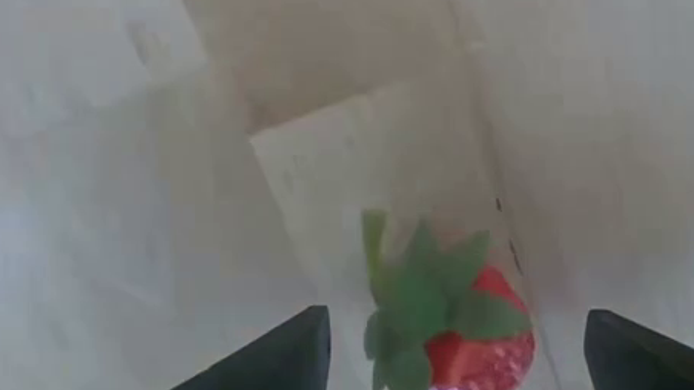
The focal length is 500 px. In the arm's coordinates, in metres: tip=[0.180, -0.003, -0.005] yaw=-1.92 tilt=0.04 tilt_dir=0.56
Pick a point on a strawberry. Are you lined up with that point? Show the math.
Strawberry: at (453, 337)
Where the gripper would land: (462, 345)
Offset right in the image ≈ -0.003 m
Offset up in the image ≈ 0.009 m
Image right, in the arm's axes = (cos(yaw), sin(yaw)) = (cos(-1.92), sin(-1.92)) = (-0.342, -0.940)
Image up, in the arm's axes = (-sin(yaw), cos(yaw)) = (0.940, -0.342)
Move = offset right × image right + offset up × image up = -0.003 × (-0.342, -0.940) + 0.009 × (0.940, -0.342) = (0.009, 0.000) m
Target = tip + move = (0.180, -0.003) + (0.009, 0.000) = (0.189, -0.003) m
Length of the move = √(0.009² + 0.000²) = 0.009 m
Lined up (within 0.02 m)? 0.009 < 0.02, so yes
